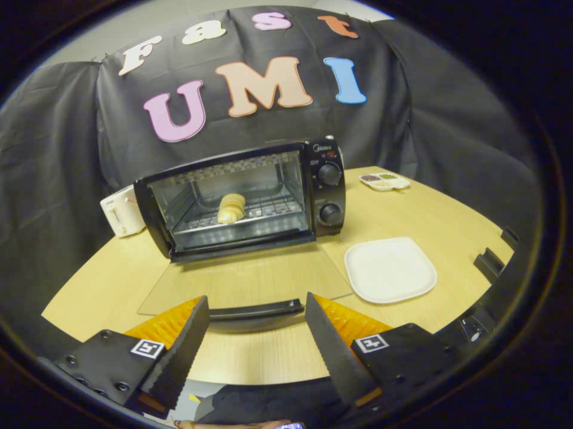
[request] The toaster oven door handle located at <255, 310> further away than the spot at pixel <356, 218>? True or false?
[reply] false
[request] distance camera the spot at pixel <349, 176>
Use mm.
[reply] ~771 mm
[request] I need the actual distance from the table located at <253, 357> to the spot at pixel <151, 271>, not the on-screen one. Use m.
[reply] ~0.303 m
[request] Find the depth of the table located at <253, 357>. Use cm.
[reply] ~16.0 cm
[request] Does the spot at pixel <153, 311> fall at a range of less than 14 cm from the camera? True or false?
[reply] false
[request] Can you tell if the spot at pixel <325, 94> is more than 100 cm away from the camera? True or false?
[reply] false
